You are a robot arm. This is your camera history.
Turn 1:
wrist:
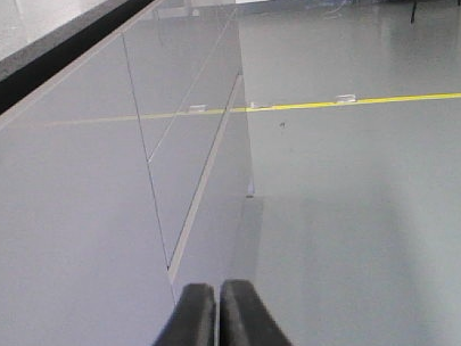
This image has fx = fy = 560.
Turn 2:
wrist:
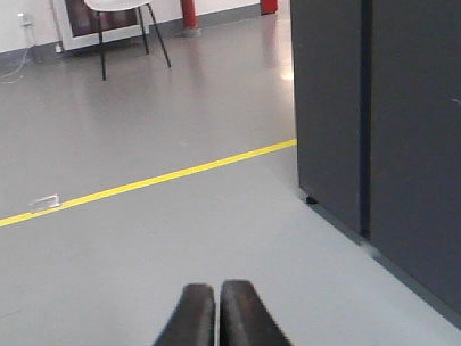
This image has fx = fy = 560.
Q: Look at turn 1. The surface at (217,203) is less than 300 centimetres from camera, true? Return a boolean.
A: True
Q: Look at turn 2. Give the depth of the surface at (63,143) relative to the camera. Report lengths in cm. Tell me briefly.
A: 267 centimetres from the camera.
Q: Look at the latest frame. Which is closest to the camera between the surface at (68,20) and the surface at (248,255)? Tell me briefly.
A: Closer: the surface at (248,255)
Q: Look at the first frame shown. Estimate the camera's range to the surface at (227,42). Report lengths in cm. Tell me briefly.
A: Roughly 157 centimetres.
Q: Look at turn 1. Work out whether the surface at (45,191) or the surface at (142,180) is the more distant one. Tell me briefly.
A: The surface at (142,180), it's more distant.
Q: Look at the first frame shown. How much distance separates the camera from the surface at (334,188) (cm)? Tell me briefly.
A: Looks like 204 centimetres.
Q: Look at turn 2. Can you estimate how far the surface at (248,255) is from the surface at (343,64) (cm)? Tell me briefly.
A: I'd say 61 centimetres.
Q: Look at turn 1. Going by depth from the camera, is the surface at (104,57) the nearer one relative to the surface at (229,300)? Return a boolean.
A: False
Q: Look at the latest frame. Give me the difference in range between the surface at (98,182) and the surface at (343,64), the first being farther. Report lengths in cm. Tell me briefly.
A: I'd say 74 centimetres.
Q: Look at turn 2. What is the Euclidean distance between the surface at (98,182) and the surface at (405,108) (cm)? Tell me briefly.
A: About 133 centimetres, straight-line.
